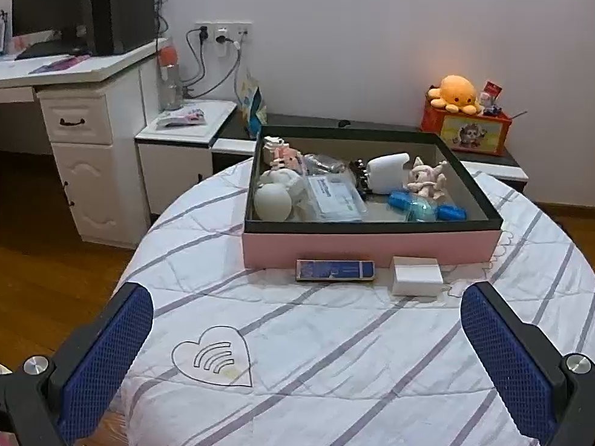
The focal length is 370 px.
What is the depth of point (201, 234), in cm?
41.2
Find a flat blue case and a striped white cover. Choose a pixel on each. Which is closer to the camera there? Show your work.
Flat blue case: at (335, 270), depth ≈ 36.1 cm
Striped white cover: at (361, 385), depth ≈ 26.0 cm
Compare the depths: 26.0 < 36.1
Closer to the camera: striped white cover
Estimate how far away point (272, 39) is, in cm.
143.4
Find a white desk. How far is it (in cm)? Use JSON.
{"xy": [71, 94], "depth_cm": 103.2}
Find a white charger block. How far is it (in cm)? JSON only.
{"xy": [417, 276], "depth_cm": 34.7}
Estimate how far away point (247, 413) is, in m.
0.234
